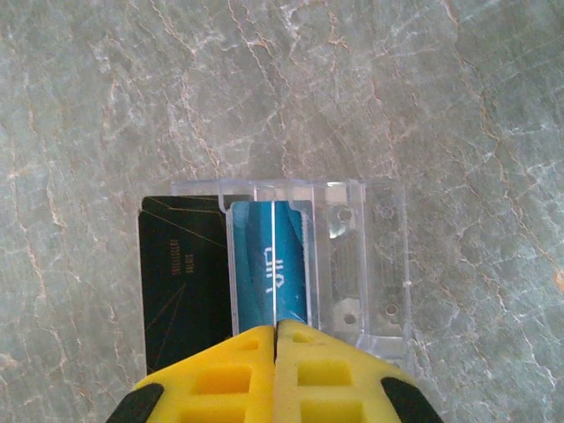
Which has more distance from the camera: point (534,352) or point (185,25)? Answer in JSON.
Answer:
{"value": "point (185,25)"}
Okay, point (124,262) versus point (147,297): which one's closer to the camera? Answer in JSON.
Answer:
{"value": "point (147,297)"}
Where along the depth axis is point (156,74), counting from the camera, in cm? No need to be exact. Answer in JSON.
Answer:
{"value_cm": 26}
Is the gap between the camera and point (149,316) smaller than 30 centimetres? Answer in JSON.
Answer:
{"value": true}
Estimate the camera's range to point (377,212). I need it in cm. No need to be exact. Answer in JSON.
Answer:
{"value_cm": 22}
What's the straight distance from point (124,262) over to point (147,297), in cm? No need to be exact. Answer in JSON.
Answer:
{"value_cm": 15}
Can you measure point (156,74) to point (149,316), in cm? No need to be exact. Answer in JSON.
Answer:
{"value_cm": 20}
